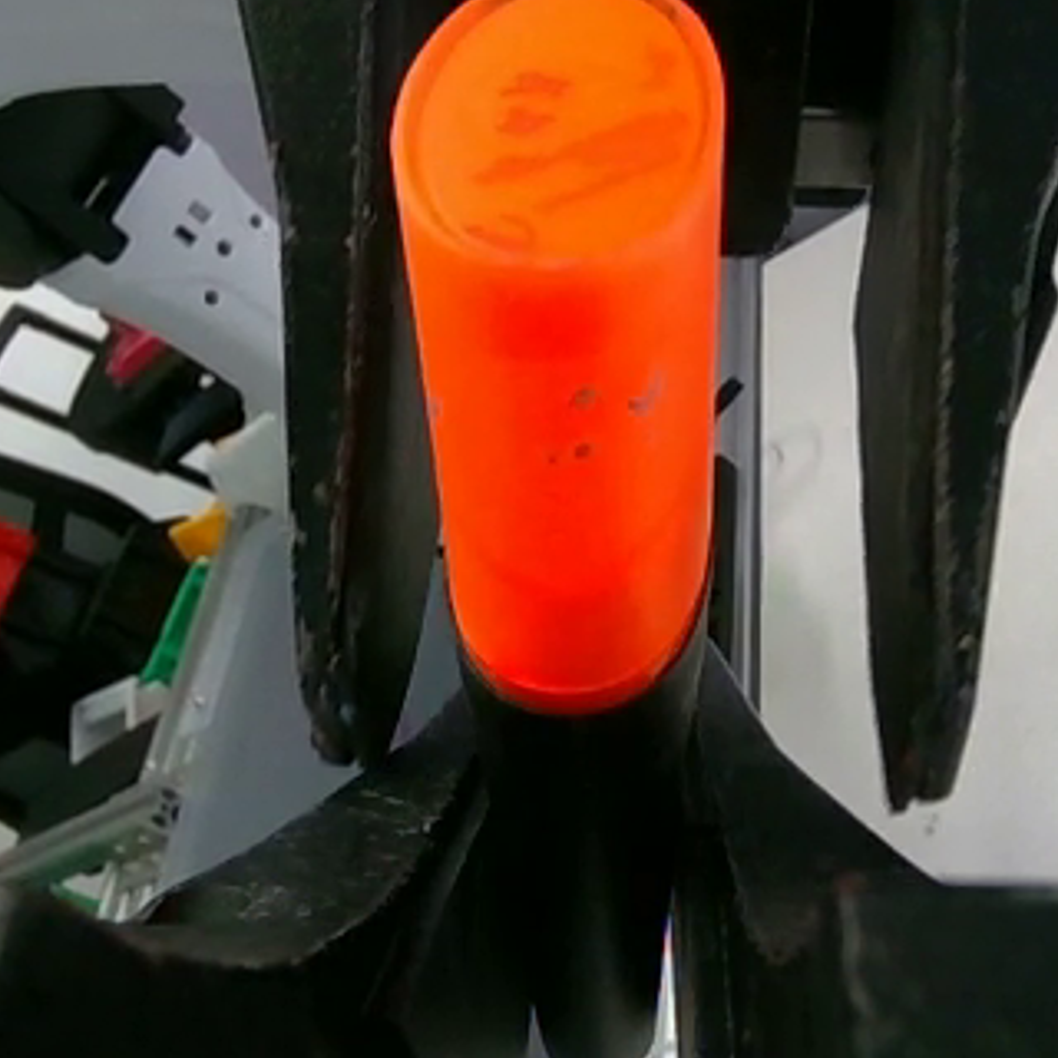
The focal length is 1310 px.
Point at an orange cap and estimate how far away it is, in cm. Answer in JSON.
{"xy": [557, 120], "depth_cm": 6.9}
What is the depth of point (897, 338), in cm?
10.6
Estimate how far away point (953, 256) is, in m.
0.100
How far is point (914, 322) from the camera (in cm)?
10.1
